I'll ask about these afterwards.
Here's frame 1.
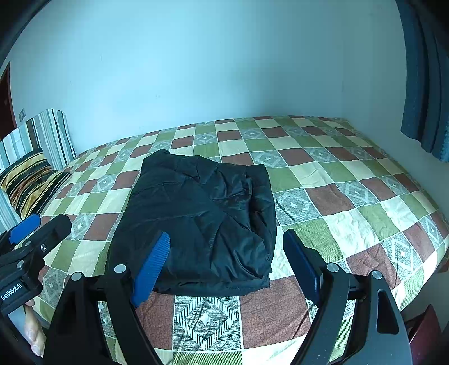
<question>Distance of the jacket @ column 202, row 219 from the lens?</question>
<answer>Approx. 24.1 centimetres.</answer>
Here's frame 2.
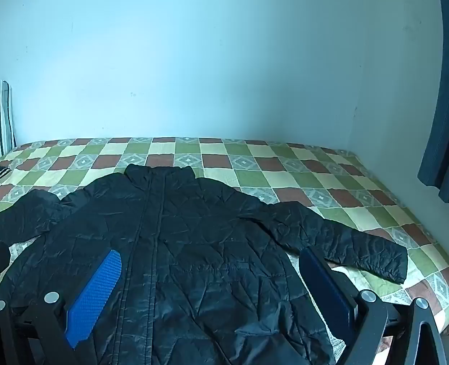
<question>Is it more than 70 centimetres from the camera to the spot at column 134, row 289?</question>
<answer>No.</answer>
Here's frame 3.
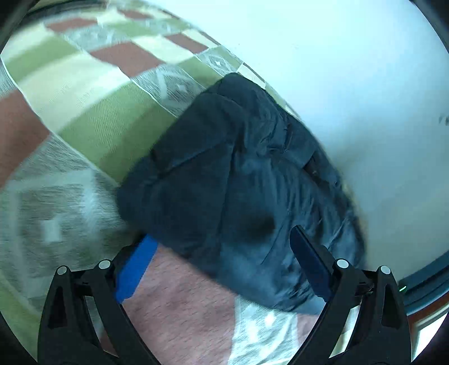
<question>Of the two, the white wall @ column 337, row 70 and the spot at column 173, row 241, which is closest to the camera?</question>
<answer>The spot at column 173, row 241.</answer>
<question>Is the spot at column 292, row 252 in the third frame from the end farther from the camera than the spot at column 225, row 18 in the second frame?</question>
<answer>No.</answer>
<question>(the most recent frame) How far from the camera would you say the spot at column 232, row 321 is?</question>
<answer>Approx. 11.6 centimetres.</answer>
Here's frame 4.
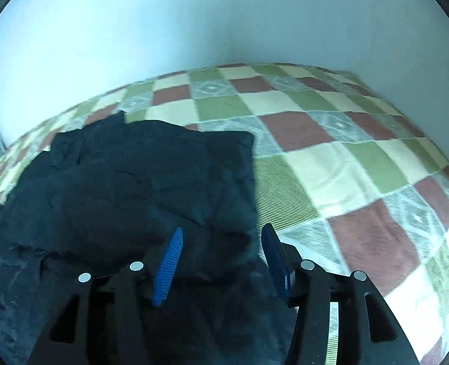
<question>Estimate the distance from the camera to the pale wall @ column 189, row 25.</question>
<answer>Approx. 48.2 centimetres.</answer>
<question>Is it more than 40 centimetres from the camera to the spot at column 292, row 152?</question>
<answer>No.</answer>
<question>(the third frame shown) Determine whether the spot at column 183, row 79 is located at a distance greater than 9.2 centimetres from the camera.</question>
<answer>Yes.</answer>
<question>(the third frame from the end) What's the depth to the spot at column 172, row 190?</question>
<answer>Approx. 57.8 centimetres.</answer>
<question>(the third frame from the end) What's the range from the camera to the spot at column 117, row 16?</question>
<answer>Approx. 66.7 centimetres.</answer>
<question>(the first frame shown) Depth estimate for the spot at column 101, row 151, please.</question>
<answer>Approx. 75.1 centimetres.</answer>
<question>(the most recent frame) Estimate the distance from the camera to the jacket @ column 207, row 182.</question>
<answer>Approx. 16.6 centimetres.</answer>
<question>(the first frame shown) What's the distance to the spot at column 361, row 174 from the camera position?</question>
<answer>Approx. 41.4 centimetres.</answer>
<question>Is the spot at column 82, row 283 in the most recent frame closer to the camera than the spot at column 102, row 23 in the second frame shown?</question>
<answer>Yes.</answer>
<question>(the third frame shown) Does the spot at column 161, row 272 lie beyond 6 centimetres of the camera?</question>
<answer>Yes.</answer>
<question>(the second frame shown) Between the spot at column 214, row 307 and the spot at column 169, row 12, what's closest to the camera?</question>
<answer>The spot at column 214, row 307.</answer>
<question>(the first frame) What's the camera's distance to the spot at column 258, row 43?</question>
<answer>Approx. 57.0 centimetres.</answer>
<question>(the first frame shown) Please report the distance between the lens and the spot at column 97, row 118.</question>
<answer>Approx. 72.8 centimetres.</answer>
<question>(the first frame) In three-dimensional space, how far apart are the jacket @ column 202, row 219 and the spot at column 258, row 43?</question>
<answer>Approx. 78.1 centimetres.</answer>
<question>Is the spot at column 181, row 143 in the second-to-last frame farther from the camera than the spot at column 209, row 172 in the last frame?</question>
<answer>No.</answer>
